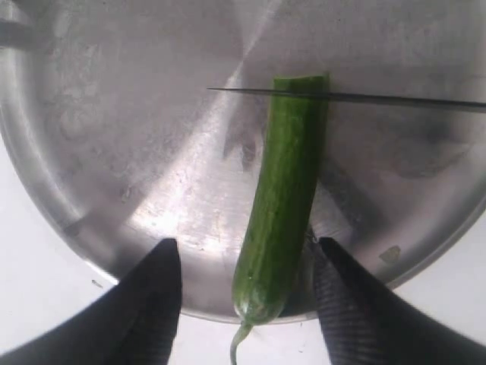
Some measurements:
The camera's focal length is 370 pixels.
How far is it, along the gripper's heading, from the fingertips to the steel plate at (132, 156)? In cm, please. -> Estimated 9.2 cm.
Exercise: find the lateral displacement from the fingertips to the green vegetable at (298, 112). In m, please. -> About 0.021 m right, I think.
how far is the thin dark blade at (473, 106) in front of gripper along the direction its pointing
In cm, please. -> 6.9 cm forward.
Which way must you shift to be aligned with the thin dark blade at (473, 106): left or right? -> Looks like right.
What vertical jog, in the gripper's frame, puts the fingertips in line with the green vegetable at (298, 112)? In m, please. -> It's 0.038 m up in the gripper's frame.
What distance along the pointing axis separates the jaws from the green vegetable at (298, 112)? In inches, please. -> Approx. 2.0 in.
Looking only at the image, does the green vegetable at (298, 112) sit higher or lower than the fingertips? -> In the image, the green vegetable at (298, 112) appears higher than the fingertips.
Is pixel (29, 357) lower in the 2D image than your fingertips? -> Yes.
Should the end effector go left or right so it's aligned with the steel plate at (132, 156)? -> Hmm, left.
